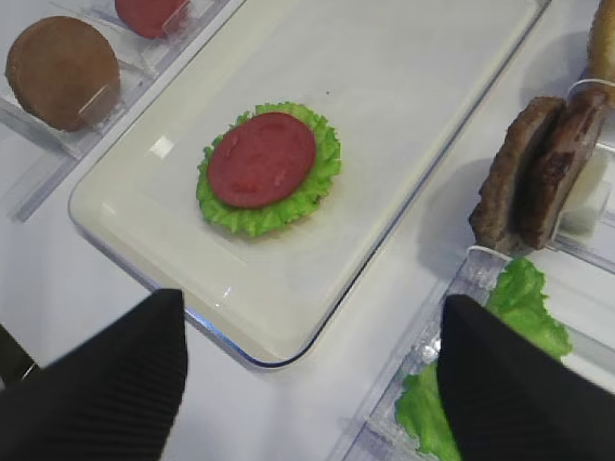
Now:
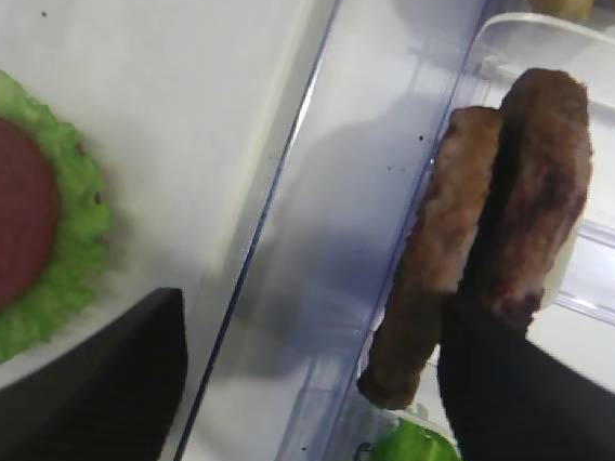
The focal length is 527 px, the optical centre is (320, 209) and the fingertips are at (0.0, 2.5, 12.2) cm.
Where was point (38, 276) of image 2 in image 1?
[289, 195]
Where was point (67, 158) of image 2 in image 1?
[326, 141]
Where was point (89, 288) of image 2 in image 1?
[317, 203]
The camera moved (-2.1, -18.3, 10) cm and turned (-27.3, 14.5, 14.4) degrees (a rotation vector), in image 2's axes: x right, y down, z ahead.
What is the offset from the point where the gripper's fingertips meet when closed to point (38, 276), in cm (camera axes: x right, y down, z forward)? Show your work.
Same point in image 1: (289, 195)
Lens distortion: small
With the camera's turn undone = (289, 195) rotated by (27.3, -14.5, -14.4) degrees = (95, -58)
Shift in y = -58 - 276 = -334 px
Pixels from centre = -58 - 209 = -267 px
Depth = (focal length × move down - pixels from centre × move ahead) / shift = (527 × (-18.3) - (-267) × 10) / (-334) = (-9644.1 - (-2670)) / (-334) = -6974.1 / (-334) = 20.9 cm
Right of the camera ≈ -11.0 cm
Down from the camera ≈ 2.6 cm
From the fingertips = (right, down, depth) - fingertips = (-11.0, 2.6, 20.9) - (0.0, 2.5, 12.2) = (-11.0, 0.1, 8.7) cm
Is that point where the fingertips would close? no
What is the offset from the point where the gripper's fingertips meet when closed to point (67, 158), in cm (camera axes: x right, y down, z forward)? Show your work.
Same point in image 1: (326, 141)
Lens distortion: small
With the camera's turn undone = (326, 141) rotated by (27.3, -14.5, -14.4) degrees = (116, -142)
Shift in y = -142 - 158 = -300 px
Pixels from centre = -142 - 209 = -351 px
Depth = (focal length × move down - pixels from centre × move ahead) / shift = (527 × (-18.3) - (-351) × 10) / (-300) = (-9644.1 - (-3510)) / (-300) = -6134.1 / (-300) = 20.4 cm
Right of the camera = (x - centre x) × depth / focal length = (67 - 320) × 20.4 / 527 = -9.8 cm
Down from the camera = (y - centre y) × depth / focal length = (158 - 209) × 20.4 / 527 = -2.0 cm
From the fingertips = (right, down, depth) - fingertips = (-9.8, -2.0, 20.4) - (0.0, 2.5, 12.2) = (-9.8, -4.5, 8.2) cm
Is that point where the fingertips would close? no
